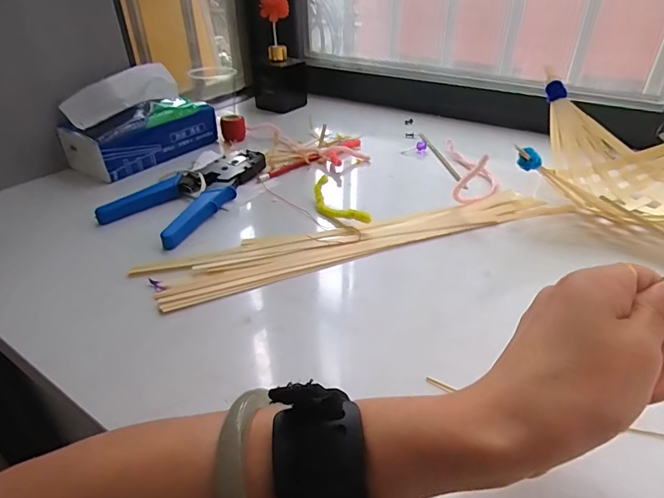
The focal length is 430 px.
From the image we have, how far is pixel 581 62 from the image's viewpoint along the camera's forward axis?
2.265ft

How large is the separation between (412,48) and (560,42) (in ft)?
0.84

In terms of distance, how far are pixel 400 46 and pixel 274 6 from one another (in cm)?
29.2

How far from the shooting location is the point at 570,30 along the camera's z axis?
2.229 feet

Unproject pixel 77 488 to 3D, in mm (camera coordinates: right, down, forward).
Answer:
(-105, 99, 178)

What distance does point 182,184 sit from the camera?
0.47 meters

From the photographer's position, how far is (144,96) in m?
0.57

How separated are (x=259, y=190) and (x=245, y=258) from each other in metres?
0.14

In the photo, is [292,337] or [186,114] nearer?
[186,114]

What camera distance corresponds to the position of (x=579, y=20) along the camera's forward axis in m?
0.67

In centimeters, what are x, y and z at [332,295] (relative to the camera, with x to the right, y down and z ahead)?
(0.1, 14.9, 136.7)

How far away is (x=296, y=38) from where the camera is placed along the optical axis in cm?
80.2

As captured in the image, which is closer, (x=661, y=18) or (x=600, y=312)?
(x=600, y=312)

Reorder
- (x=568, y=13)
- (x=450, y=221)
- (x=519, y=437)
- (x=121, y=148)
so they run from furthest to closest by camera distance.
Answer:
(x=568, y=13) → (x=121, y=148) → (x=450, y=221) → (x=519, y=437)

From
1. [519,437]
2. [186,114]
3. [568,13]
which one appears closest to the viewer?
[519,437]

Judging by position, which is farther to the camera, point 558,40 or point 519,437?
point 558,40

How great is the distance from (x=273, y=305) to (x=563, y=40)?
3.264 ft

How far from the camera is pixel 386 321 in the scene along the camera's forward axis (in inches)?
50.64

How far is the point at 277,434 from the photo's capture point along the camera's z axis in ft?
0.56

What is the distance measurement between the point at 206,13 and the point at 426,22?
0.48 meters

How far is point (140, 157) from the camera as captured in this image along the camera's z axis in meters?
0.54

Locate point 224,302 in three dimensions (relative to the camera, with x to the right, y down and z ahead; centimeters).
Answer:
(-30.4, 15.1, 122.0)

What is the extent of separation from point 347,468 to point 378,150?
0.64 meters
